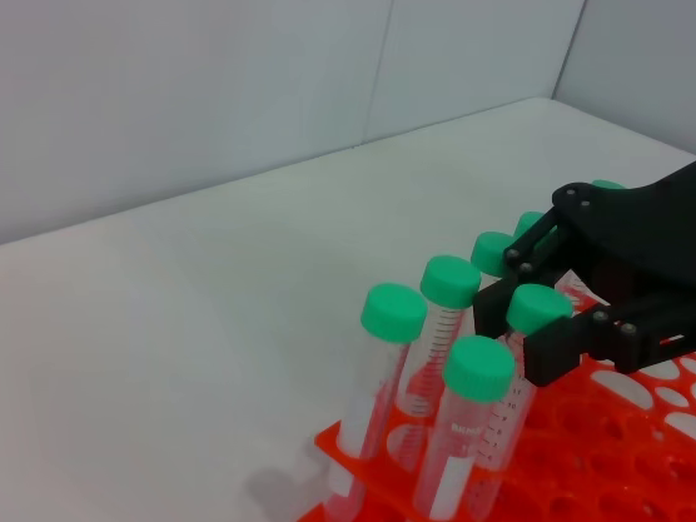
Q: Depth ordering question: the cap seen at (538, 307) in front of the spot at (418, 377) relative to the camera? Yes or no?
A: yes
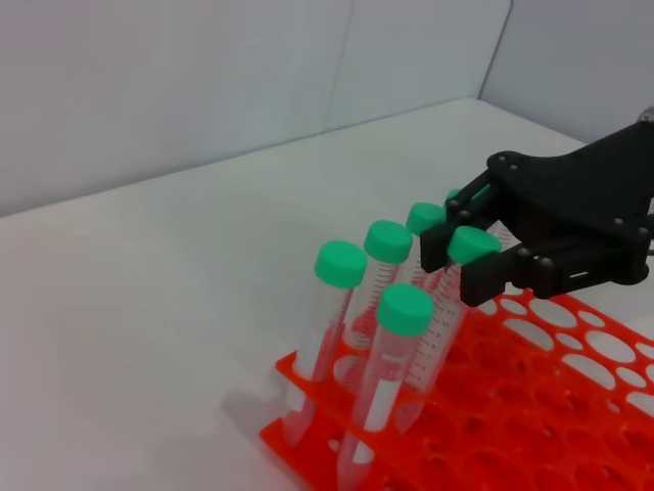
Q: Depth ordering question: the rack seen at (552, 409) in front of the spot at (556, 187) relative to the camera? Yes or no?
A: no
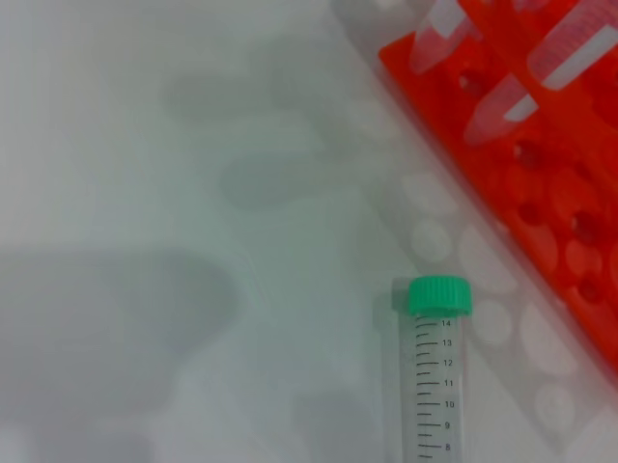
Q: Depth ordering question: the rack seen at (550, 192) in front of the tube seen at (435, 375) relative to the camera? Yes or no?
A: no
